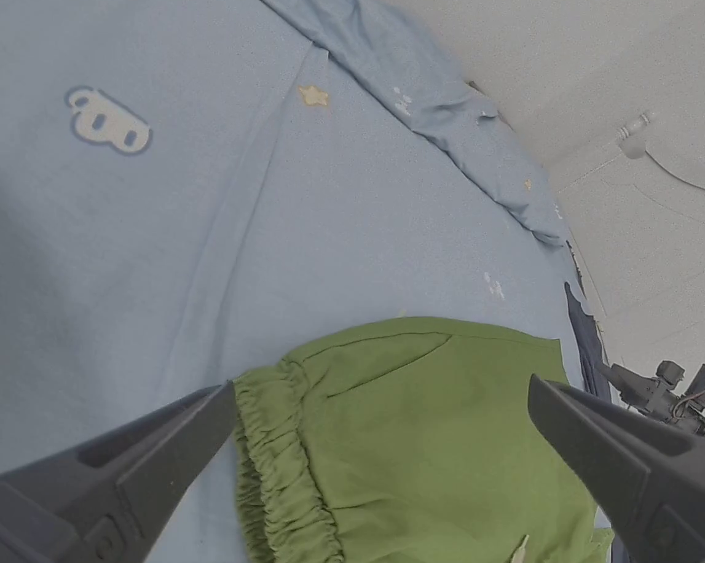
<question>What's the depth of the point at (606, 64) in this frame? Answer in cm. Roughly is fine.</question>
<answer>106 cm.</answer>
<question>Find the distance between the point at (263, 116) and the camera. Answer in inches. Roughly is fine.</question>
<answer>8 in.</answer>
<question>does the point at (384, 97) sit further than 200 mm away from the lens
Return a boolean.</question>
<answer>True</answer>
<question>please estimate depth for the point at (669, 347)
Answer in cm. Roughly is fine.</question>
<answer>65 cm.</answer>
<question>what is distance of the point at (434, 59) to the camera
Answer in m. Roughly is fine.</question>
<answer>0.48 m.</answer>
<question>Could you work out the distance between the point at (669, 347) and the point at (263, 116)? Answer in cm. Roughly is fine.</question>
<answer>110 cm.</answer>
